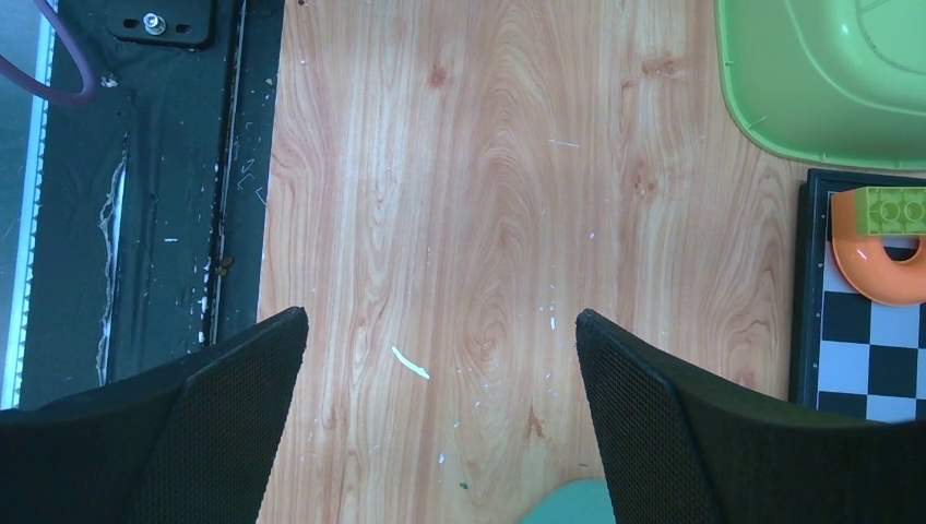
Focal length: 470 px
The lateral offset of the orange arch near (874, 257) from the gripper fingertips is 29.0 cm to the right.
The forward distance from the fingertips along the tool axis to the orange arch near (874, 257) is 12.7 cm.
